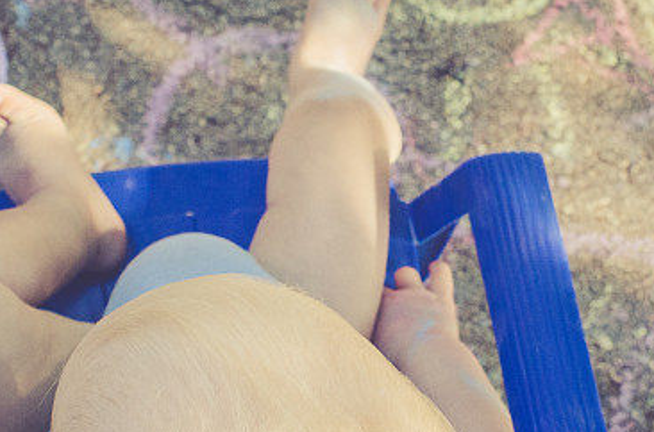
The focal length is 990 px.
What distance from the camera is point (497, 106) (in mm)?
1243

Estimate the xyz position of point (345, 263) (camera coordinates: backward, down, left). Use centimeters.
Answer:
(-83, 4, -2)

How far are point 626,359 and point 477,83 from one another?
39cm

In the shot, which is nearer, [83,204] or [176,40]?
[83,204]

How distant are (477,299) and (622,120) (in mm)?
304

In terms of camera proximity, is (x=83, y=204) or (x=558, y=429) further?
(x=83, y=204)

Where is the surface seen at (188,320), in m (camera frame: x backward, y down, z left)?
(-0.52, 0.05, 0.07)

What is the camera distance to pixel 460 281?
3.80 feet

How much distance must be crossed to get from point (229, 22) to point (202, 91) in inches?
3.9

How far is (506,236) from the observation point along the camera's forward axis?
75cm

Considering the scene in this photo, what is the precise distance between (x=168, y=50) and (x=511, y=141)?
1.41 feet

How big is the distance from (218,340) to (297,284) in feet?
1.03

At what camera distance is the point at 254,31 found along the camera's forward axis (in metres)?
1.27

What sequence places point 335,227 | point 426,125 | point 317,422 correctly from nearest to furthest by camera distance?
point 317,422 → point 335,227 → point 426,125

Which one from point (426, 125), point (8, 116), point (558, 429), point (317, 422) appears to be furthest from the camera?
point (426, 125)

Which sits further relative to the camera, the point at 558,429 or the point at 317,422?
the point at 558,429

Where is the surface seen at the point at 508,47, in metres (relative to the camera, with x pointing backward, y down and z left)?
(-1.27, -0.21, -0.23)

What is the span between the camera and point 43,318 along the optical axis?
0.79 meters

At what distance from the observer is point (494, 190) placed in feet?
2.51

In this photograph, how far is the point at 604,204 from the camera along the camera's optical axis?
1196mm

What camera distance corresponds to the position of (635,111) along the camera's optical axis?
1.24m

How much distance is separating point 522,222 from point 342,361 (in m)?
0.28

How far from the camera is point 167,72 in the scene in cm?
124
